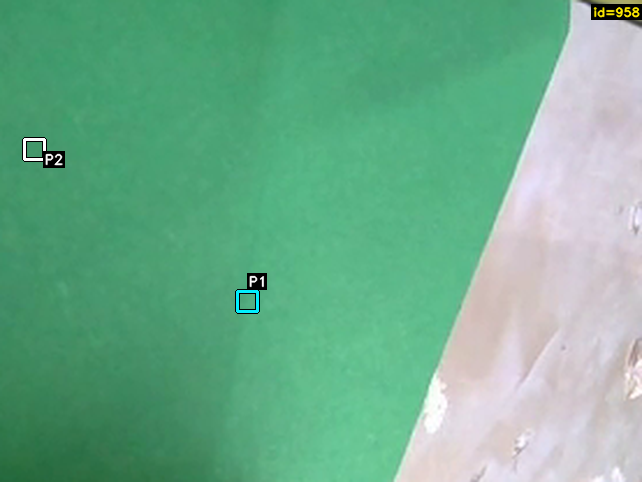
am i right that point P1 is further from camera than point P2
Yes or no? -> yes
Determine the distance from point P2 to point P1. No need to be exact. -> roughly 3 cm
